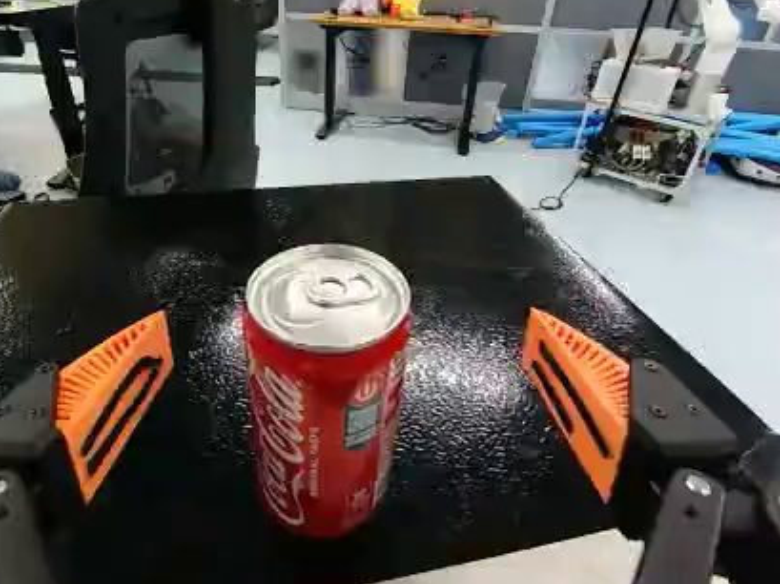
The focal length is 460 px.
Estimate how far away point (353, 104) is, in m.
3.294
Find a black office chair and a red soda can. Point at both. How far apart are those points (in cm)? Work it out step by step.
Black office chair: at (170, 83), depth ≈ 56.7 cm
Red soda can: at (327, 417), depth ≈ 14.5 cm
Offset across the image ≈ 31.7 cm
Depth offset = 56.7 - 14.5 = 42.2 cm
Total distance = sqrt(offset across the image^2 + depth offset^2) = sqrt(31.7^2 + 42.2^2) = 52.8 cm
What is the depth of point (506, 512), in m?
0.194
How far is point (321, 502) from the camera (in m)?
0.169
